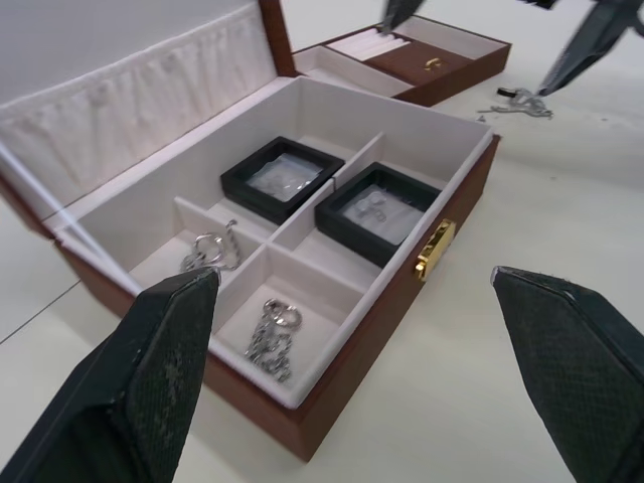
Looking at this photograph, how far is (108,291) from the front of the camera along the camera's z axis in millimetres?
205

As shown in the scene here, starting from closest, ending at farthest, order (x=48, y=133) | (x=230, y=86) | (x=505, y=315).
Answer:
(x=505, y=315)
(x=48, y=133)
(x=230, y=86)

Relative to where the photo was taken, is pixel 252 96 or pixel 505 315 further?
pixel 252 96

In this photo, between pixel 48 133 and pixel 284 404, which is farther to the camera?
pixel 48 133

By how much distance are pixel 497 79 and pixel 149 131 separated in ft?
1.21

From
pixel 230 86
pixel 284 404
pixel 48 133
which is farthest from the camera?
pixel 230 86

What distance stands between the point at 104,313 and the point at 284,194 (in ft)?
0.47

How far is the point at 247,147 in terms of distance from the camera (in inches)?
12.21

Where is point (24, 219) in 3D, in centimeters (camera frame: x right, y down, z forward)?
(-16.4, -1.0, 21.6)

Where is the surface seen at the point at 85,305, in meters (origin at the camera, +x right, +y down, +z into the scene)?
(-0.156, 0.044, 0.259)

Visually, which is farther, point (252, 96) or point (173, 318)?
point (252, 96)

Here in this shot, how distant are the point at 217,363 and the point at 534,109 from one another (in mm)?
379

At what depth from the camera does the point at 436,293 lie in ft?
0.81

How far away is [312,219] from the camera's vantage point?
275 millimetres

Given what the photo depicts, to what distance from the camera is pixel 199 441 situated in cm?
19.1

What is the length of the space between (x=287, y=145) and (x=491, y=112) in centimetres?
21.1

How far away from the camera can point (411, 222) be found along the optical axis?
281 millimetres

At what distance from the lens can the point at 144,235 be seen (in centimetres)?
25.9

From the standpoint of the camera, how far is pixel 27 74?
21.1 centimetres

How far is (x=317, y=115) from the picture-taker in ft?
1.12

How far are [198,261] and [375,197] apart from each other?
13.5 centimetres

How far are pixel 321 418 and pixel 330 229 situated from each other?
0.13m

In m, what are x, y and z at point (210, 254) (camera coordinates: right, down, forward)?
(-0.075, 0.010, 0.269)
